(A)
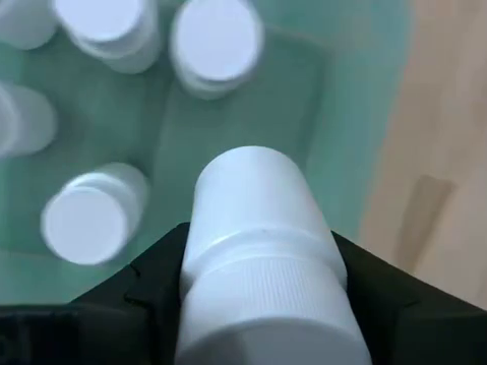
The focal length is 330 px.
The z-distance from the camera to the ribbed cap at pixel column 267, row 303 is 58 millimeters.
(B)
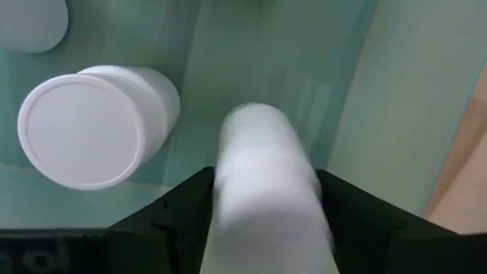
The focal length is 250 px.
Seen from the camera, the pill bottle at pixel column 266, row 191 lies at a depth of 76 millimeters.
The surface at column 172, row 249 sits 62 millimeters from the camera.
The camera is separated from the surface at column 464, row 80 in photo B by 175 millimeters.
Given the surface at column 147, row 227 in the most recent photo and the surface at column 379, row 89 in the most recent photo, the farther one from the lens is the surface at column 379, row 89 in the most recent photo.
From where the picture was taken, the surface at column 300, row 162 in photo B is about 93 millimeters away.
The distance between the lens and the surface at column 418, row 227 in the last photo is 59 millimeters.
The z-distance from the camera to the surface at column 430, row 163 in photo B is 189 millimeters.
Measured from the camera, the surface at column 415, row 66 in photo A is 241 millimeters away.
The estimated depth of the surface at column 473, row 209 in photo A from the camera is 269 millimeters.
